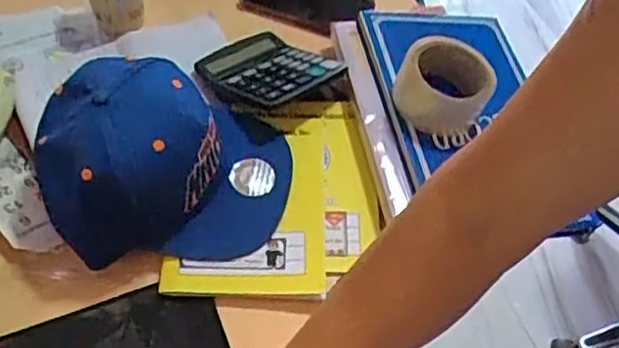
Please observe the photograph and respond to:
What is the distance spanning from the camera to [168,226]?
2.003 feet

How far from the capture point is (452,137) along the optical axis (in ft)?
2.229

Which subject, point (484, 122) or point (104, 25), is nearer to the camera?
point (484, 122)

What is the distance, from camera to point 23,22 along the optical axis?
80.5 centimetres

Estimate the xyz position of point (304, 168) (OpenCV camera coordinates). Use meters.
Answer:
(-0.006, -0.006, 0.685)

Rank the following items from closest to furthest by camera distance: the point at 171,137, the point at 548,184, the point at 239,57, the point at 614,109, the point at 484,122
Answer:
the point at 614,109 → the point at 548,184 → the point at 171,137 → the point at 484,122 → the point at 239,57

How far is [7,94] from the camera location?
0.709 metres

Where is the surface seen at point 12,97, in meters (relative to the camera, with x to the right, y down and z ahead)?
(-0.320, -0.082, 0.712)

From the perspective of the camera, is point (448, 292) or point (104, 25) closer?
point (448, 292)

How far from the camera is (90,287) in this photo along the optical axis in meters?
0.602

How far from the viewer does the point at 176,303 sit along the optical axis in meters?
0.602

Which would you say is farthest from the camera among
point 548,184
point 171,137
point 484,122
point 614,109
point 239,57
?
point 239,57

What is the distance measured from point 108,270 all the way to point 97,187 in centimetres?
8.8

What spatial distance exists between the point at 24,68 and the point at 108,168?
0.275 meters

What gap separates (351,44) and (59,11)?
0.369 m

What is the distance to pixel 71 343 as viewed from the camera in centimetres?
57.2

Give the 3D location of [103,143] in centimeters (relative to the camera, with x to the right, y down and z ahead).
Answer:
(-17.0, -2.5, 54.6)

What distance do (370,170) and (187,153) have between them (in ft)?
0.638

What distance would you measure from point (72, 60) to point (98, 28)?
0.189 ft

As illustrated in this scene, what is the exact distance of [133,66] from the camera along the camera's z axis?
594 millimetres

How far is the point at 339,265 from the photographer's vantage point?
2.100ft

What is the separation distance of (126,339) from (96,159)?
0.524 ft
